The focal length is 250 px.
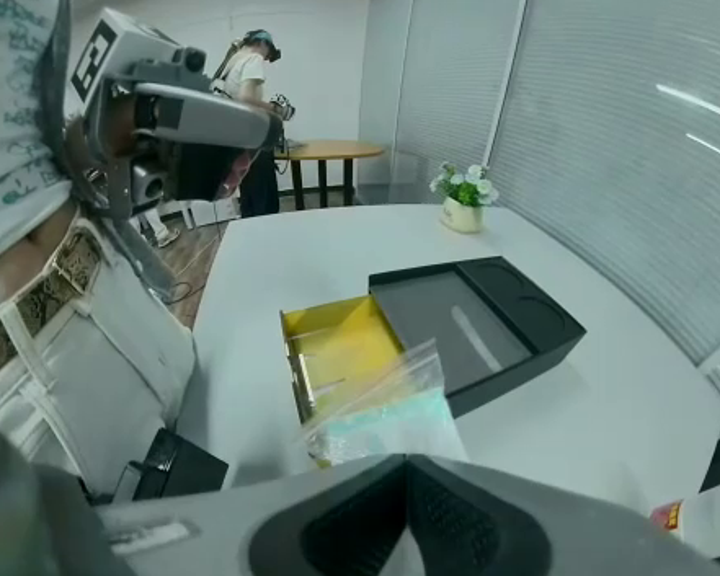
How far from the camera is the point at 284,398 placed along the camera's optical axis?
0.281 meters

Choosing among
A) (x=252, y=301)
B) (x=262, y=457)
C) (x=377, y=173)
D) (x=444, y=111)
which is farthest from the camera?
(x=377, y=173)

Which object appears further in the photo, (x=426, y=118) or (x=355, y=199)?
(x=355, y=199)

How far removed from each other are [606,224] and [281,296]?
0.915 meters

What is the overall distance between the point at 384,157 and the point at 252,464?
92.88 inches

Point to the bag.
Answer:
(374, 412)

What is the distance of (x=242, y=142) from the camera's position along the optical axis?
14.6 cm

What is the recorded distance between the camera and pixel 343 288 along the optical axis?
1.482 ft

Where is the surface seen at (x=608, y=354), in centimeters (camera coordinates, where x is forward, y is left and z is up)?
(30.7, -46.2, -10.9)

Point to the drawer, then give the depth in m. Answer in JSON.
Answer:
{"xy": [332, 340], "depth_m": 0.347}

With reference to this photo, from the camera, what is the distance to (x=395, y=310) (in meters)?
0.310

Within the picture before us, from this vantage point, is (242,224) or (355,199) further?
(355,199)

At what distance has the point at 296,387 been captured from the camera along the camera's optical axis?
23.3cm

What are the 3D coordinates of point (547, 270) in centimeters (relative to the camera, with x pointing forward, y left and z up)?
(53.7, -48.7, 6.5)

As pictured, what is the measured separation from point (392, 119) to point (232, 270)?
1.948 metres

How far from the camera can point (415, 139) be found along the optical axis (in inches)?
62.10

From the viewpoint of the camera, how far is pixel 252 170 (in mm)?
1439

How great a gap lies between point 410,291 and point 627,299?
0.686 metres

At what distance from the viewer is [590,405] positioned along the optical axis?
0.234m
